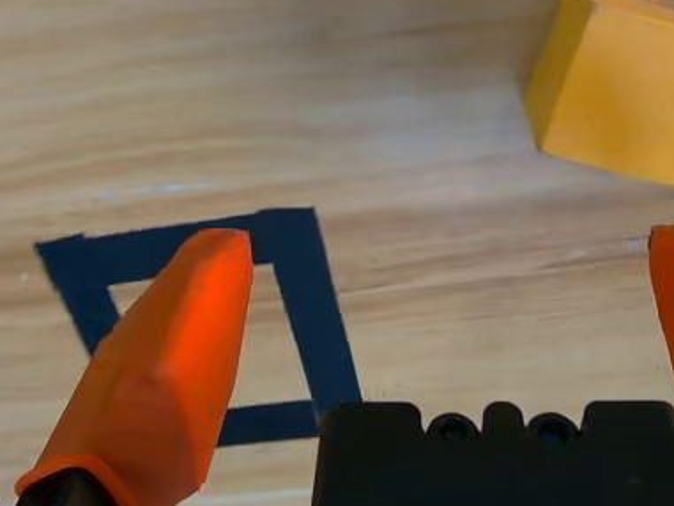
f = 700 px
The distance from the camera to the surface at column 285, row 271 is 9.8 in.
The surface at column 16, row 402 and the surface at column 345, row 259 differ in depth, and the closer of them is the surface at column 345, row 259.
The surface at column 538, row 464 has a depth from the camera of 2.9 in.
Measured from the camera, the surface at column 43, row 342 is 11.1 in away.
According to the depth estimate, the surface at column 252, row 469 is 11.9 in from the camera.
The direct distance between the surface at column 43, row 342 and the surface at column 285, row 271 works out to 4.0 in.
